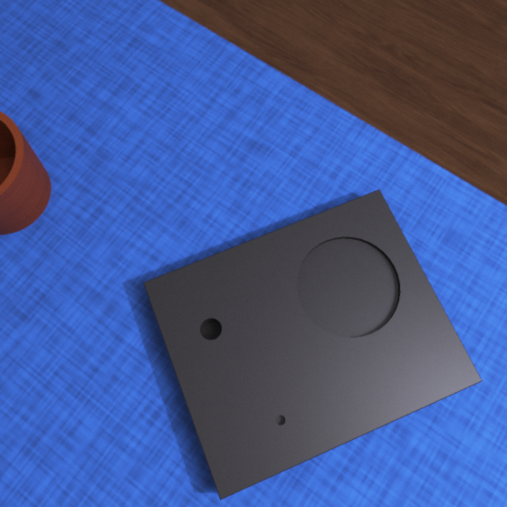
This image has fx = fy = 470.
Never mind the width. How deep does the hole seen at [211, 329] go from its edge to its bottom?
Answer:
13mm
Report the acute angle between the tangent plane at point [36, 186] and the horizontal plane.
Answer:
84°
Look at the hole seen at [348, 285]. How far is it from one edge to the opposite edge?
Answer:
53mm
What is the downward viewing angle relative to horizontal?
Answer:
73°
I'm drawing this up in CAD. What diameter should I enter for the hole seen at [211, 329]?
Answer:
11mm
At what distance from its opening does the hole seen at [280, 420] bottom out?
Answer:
3mm
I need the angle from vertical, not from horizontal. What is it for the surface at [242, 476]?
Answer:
90°
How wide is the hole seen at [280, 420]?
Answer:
5mm
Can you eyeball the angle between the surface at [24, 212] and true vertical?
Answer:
6°
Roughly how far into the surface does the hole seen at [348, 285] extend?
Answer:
3mm
